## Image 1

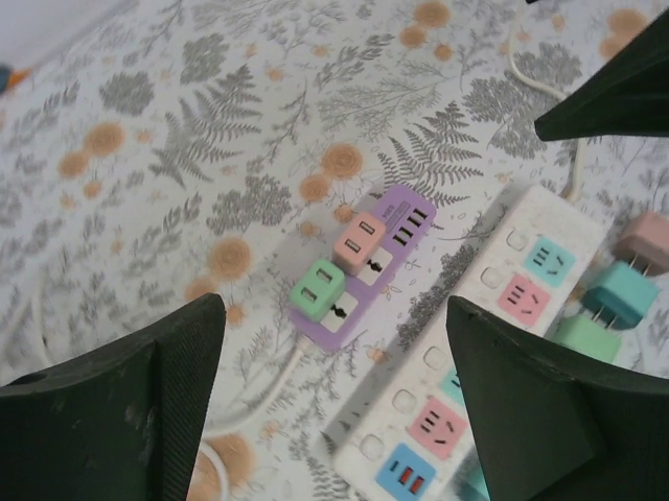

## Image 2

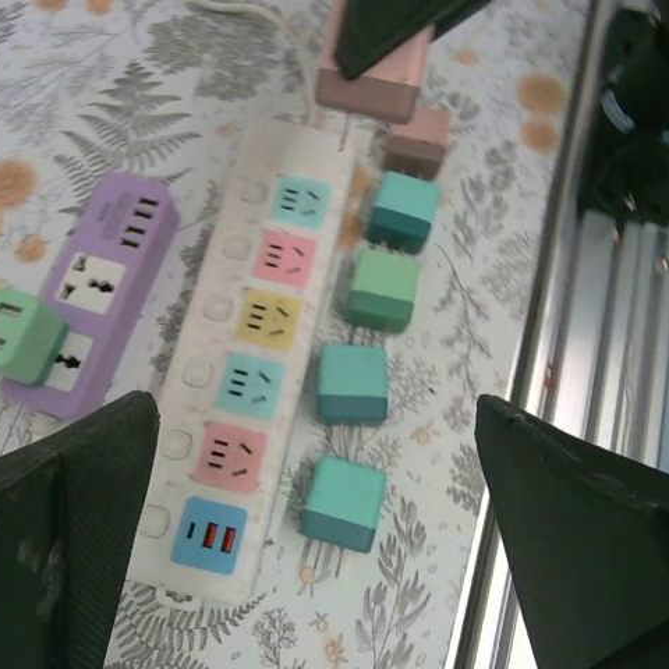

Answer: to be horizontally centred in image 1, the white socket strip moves left.
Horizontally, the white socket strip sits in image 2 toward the left.
